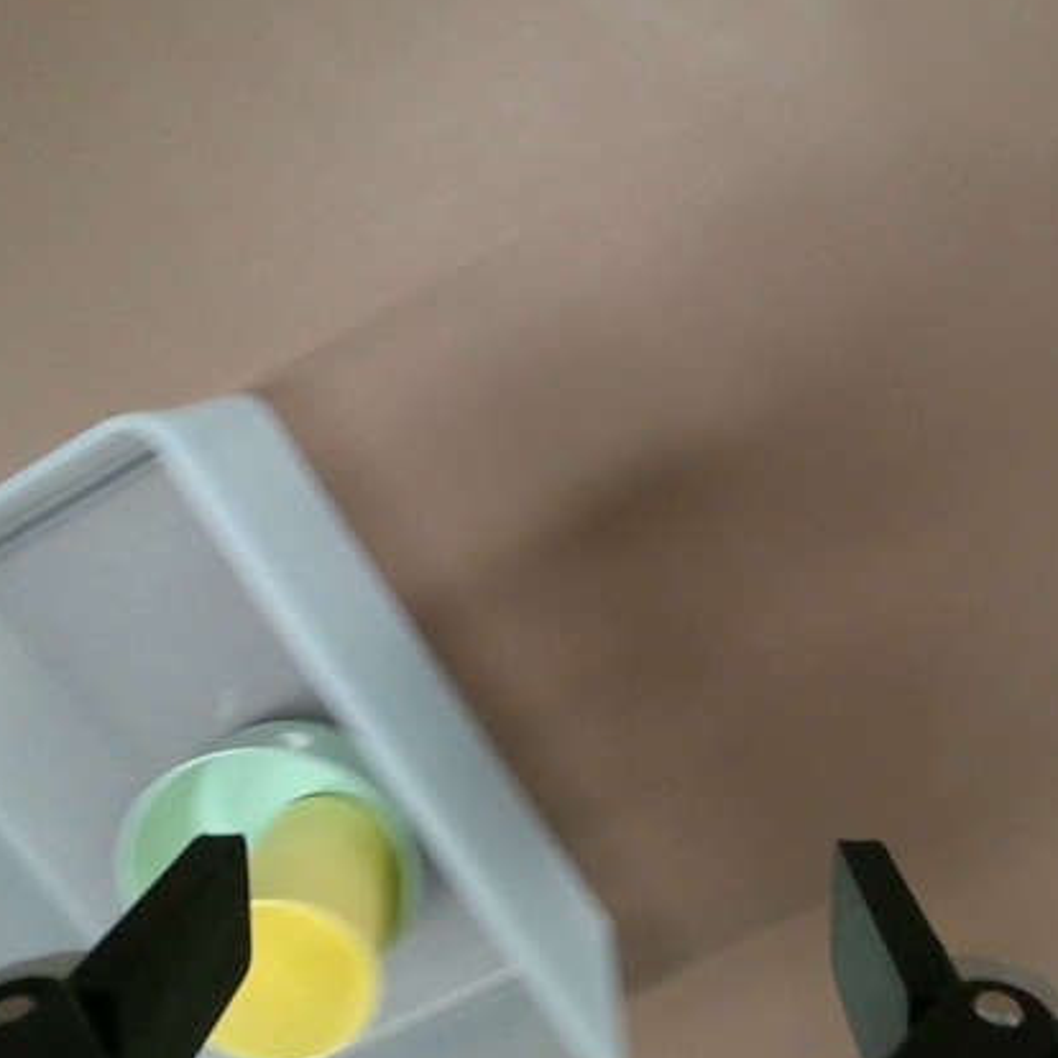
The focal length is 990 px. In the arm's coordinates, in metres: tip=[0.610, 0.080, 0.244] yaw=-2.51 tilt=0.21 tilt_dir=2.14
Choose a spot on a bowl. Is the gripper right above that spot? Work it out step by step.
Bowl: at (205, 806)
Where the gripper would land: (590, 455)
Offset right in the picture ~ -0.169 m
Offset up in the picture ~ -0.149 m
Picture right, in the arm's axes = (cos(yaw), sin(yaw)) = (cos(-2.51), sin(-2.51)) = (-0.807, -0.590)
Picture up, in the arm's axes = (-sin(yaw), cos(yaw)) = (0.590, -0.807)
Move = offset right * picture right + offset up * picture up = -0.169 * (-0.807, -0.590) + (-0.149) * (0.590, -0.807) = (0.048, 0.220) m
New position = tip + move = (0.610, 0.080) + (0.048, 0.220) = (0.658, 0.300) m
Distance to move = sqrt(0.048**2 + 0.220**2) = 0.225 m
Lined up (within 0.02 m)? 0.225 >= 0.02, so no
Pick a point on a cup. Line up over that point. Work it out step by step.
Cup: at (307, 957)
Where the gripper would land: (590, 455)
Offset right in the picture ~ -0.103 m
Offset up in the picture ~ -0.160 m
Picture right, in the arm's axes = (cos(yaw), sin(yaw)) = (cos(-2.51), sin(-2.51)) = (-0.807, -0.590)
Picture up, in the arm's axes = (-sin(yaw), cos(yaw)) = (0.590, -0.807)
Move = offset right * picture right + offset up * picture up = -0.103 * (-0.807, -0.590) + (-0.160) * (0.590, -0.807) = (-0.011, 0.190) m
New position = tip + move = (0.610, 0.080) + (-0.011, 0.190) = (0.599, 0.270) m
Distance to move = sqrt((-0.011)**2 + 0.190**2) = 0.190 m
Lined up before the move (within 0.02 m)? 0.190 >= 0.02, so no
